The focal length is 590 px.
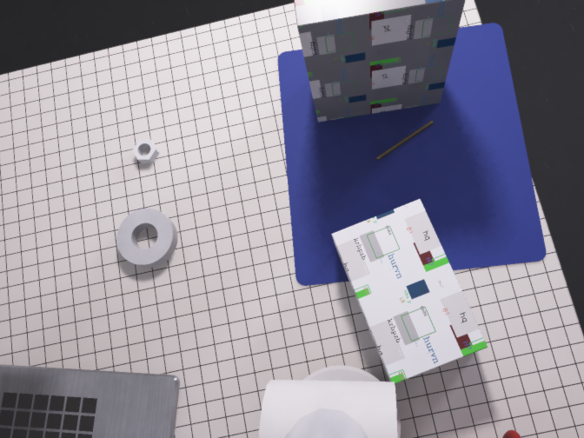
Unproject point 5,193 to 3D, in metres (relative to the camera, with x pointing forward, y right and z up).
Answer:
(0.760, -0.361, 0.032)

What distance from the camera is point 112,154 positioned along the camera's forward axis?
0.754 metres

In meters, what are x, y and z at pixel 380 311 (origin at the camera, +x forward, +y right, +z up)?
(0.595, 0.089, -0.093)

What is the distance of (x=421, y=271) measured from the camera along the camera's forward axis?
600 millimetres

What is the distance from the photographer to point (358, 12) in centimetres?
52.2

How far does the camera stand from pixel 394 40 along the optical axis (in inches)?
22.29

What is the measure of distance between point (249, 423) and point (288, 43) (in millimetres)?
463

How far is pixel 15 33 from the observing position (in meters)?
1.822

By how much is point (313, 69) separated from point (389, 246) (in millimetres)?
197

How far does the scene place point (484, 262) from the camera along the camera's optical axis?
657 mm

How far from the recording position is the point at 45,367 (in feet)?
2.274

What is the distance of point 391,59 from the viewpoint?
0.600 m

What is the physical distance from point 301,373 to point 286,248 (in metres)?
0.143

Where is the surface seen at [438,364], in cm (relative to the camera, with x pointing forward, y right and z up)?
(57.5, 14.3, -14.2)

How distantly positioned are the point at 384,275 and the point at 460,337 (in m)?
0.095

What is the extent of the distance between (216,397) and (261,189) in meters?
0.245

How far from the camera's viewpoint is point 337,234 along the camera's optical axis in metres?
0.621

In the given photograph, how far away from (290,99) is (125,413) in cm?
41.3
